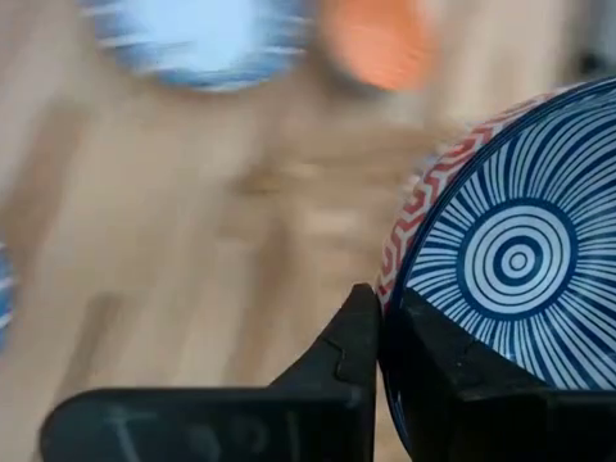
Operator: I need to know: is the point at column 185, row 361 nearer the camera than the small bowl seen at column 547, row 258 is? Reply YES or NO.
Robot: NO.
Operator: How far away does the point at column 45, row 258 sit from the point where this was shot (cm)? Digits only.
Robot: 32.9
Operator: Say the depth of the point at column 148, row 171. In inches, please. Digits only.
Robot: 14.3
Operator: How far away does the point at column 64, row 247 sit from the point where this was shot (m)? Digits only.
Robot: 0.335
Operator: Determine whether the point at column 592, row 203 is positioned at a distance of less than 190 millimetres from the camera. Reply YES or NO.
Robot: YES.
